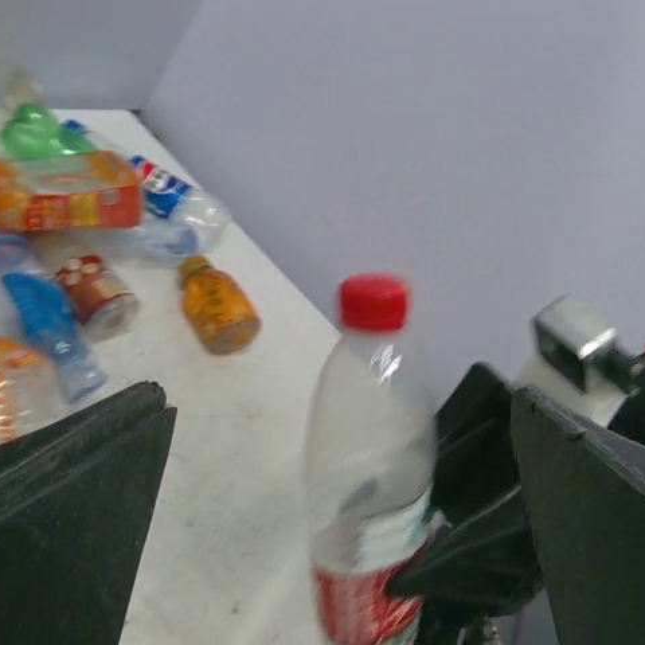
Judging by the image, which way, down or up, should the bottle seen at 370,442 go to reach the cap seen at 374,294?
up
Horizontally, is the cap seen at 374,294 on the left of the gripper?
no
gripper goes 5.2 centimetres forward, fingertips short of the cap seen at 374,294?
yes
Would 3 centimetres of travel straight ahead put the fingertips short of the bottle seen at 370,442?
yes
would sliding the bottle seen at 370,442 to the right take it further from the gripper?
yes
